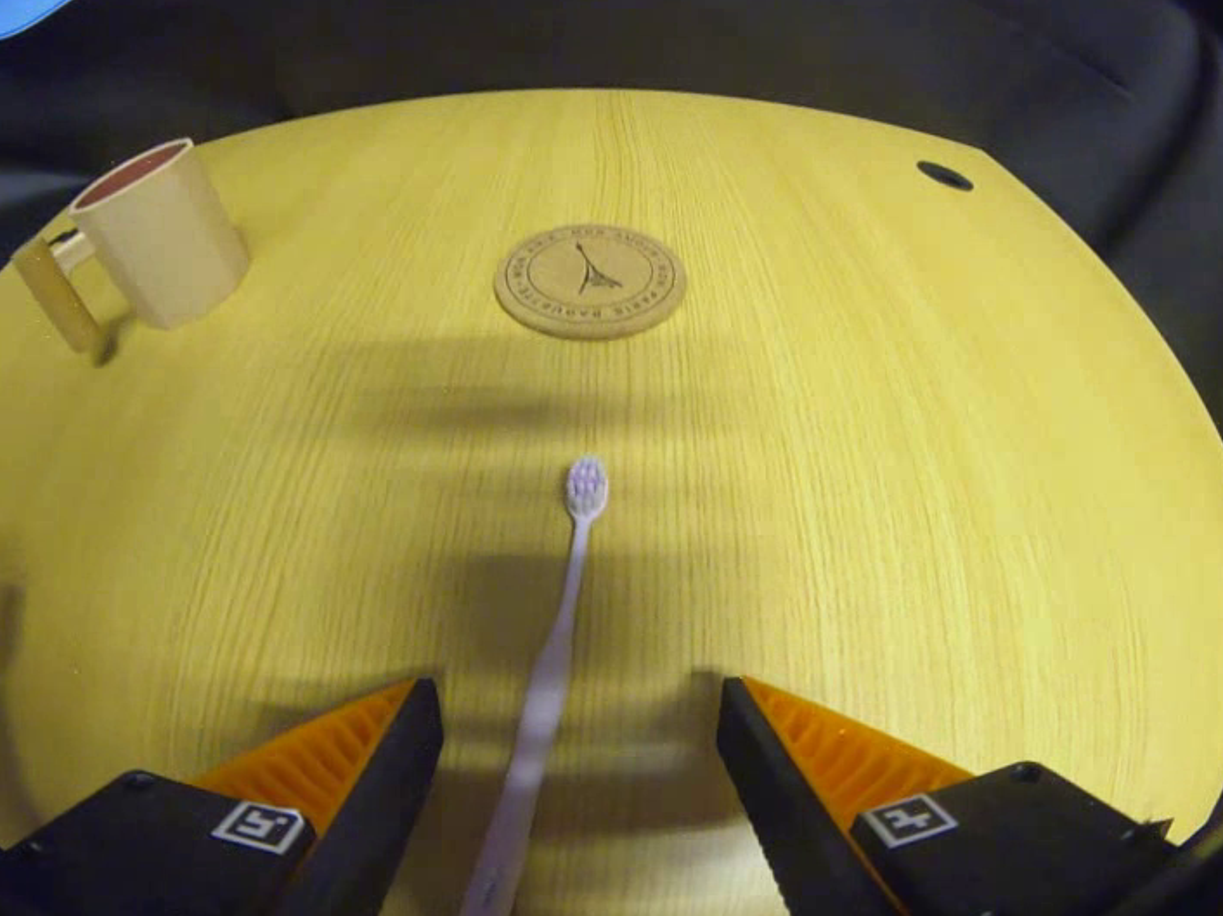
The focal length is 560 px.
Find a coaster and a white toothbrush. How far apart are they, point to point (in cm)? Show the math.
Coaster: at (588, 284), depth ~ 25.3 cm
White toothbrush: at (518, 799), depth ~ 13.7 cm
Gap across the image ~ 20.9 cm
Depth gap = 25.3 - 13.7 = 11.6 cm
Total distance = sqrt(gap across the image**2 + depth gap**2) = sqrt(20.9**2 + 11.6**2) = 23.9 cm
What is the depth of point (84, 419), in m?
0.23
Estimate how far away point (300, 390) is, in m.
0.23
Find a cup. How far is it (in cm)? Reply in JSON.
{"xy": [148, 215], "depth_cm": 19.3}
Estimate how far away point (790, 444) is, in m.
0.20
